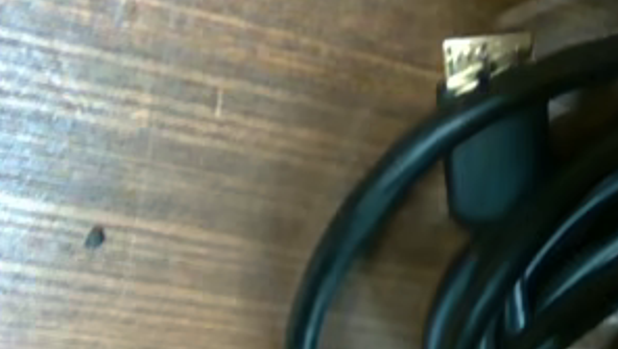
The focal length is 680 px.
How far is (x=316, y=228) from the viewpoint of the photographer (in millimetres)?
110

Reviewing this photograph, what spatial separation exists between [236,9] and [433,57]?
1.09 inches

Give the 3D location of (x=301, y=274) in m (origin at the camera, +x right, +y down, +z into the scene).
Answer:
(-0.001, 0.017, 0.115)

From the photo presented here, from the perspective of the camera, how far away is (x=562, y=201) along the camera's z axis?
0.09 metres

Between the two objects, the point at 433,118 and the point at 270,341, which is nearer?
the point at 433,118

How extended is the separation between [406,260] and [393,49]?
0.122 feet

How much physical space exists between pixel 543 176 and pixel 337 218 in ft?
0.10

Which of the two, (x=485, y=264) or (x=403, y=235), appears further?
(x=403, y=235)

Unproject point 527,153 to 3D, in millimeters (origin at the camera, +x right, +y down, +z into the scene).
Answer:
(30, -3, 89)

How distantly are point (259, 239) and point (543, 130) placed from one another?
1.90 inches

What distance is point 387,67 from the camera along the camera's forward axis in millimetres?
97

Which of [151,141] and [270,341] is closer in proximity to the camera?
[151,141]

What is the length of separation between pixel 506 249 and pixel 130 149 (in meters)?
0.06

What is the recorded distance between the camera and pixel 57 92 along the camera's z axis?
9.9 cm

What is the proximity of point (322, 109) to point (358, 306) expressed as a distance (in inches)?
1.50

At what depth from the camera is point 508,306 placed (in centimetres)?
9.4

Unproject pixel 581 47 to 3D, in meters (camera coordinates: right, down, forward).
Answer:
(0.035, -0.016, 0.083)

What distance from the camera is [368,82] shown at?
9.8cm

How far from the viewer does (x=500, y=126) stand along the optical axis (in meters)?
0.09

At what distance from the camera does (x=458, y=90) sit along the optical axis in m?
0.09

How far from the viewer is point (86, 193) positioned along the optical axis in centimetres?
10.7
